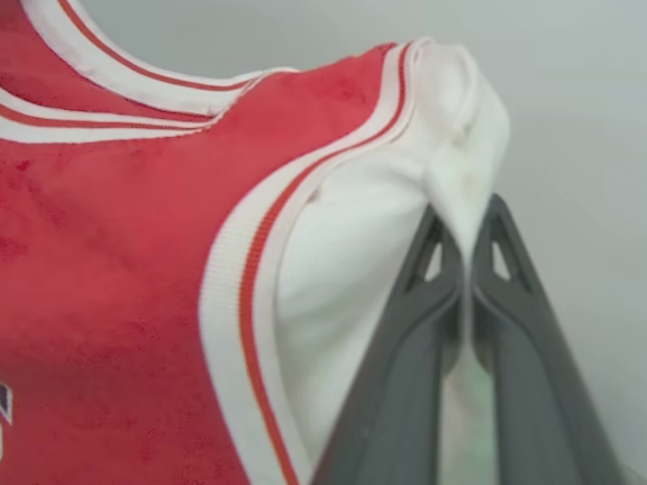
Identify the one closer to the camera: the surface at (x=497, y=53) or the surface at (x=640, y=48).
The surface at (x=640, y=48)
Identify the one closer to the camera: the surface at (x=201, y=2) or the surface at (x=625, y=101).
The surface at (x=625, y=101)
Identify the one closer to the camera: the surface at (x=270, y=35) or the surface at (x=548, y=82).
The surface at (x=548, y=82)
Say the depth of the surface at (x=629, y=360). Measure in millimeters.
Around 563 millimeters
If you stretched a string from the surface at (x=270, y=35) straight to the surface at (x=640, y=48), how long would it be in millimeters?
Around 345 millimeters
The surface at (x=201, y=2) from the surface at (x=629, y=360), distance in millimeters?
Around 588 millimeters
